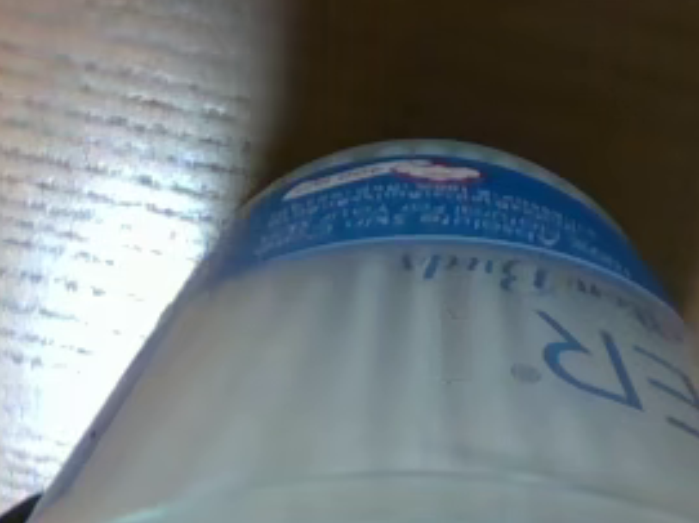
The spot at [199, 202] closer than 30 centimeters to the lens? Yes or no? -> Yes.
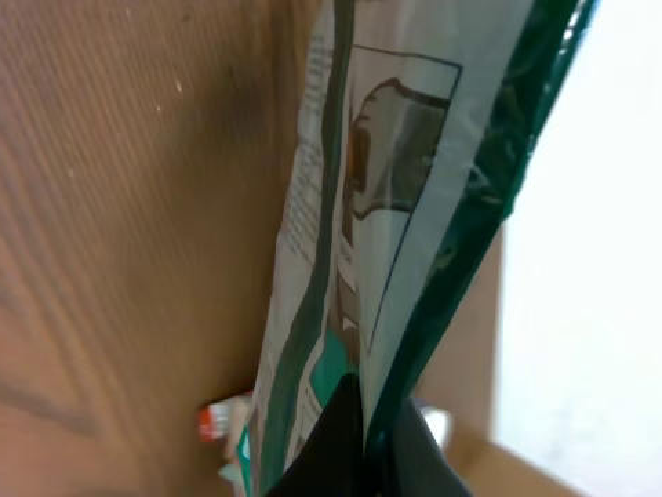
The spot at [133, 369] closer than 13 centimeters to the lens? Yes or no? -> No.
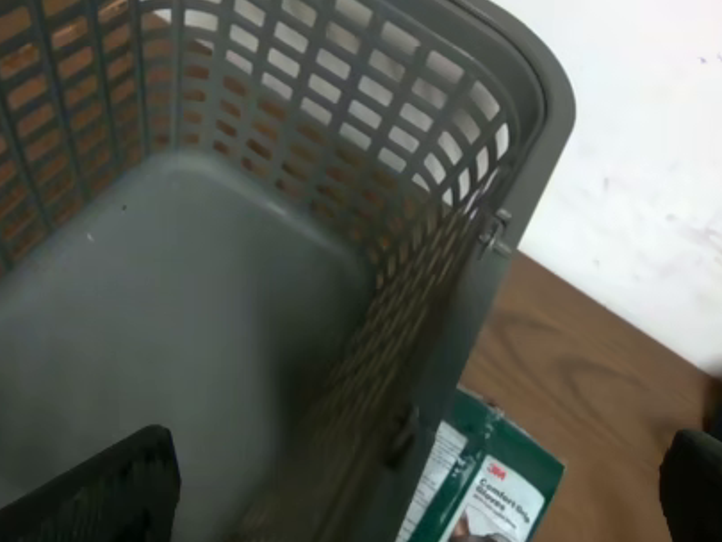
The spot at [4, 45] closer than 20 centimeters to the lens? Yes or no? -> No.
